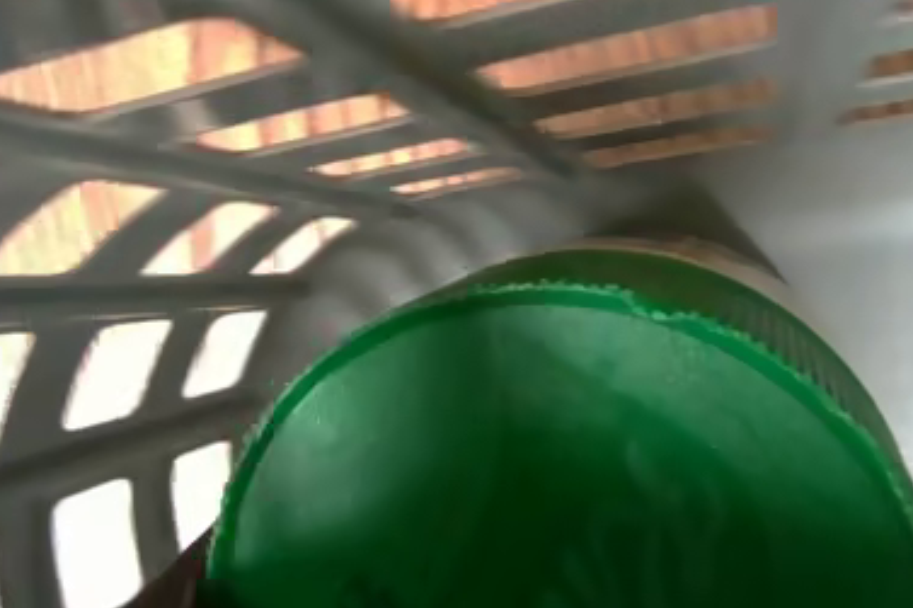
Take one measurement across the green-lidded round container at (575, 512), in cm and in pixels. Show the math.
True span: about 5.7 cm
Edges: (236, 478), (906, 478)
Span in the image = 906 - 236 = 670 px
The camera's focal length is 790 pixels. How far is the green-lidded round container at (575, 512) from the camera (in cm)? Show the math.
Distance from the camera = focal length * true span / span in the image = 790 * 5.7 / 670 = 6.7 cm
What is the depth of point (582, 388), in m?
0.066
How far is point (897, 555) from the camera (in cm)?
6.1
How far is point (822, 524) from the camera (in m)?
0.062
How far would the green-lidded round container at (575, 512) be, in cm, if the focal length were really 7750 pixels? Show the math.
Distance from the camera = focal length * true span / span in the image = 7750 * 5.7 / 670 = 65.9 cm
